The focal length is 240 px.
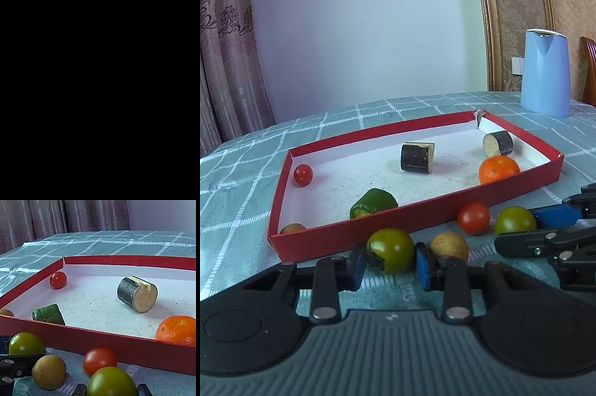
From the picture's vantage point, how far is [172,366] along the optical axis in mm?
179

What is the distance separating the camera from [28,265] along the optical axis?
0.541m

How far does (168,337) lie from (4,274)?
0.442 m

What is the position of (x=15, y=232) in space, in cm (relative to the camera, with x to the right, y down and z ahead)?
(-39.9, -33.1, 109.4)

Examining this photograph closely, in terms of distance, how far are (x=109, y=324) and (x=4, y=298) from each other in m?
0.149

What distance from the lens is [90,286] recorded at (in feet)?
1.195

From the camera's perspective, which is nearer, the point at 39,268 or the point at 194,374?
the point at 194,374

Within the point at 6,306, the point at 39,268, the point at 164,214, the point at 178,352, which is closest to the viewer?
the point at 178,352

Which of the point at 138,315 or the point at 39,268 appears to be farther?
the point at 39,268

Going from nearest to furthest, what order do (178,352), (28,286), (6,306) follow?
(178,352) < (6,306) < (28,286)

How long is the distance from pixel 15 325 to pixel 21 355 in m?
0.059

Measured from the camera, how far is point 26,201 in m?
1.031

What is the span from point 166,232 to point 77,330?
55.3 centimetres

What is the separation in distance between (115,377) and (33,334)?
0.113m

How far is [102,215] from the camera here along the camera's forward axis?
1393mm

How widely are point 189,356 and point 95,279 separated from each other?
0.244 metres

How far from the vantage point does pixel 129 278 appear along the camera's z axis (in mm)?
283

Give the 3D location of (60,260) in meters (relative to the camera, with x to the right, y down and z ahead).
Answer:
(-0.066, -0.067, 0.413)

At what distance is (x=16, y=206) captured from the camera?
1036 millimetres

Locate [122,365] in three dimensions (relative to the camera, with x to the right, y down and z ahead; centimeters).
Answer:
(2.1, 5.8, 20.1)

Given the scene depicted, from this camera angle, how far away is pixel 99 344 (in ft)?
0.656

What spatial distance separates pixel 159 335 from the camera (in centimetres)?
19.3

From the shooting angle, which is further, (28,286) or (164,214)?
(164,214)
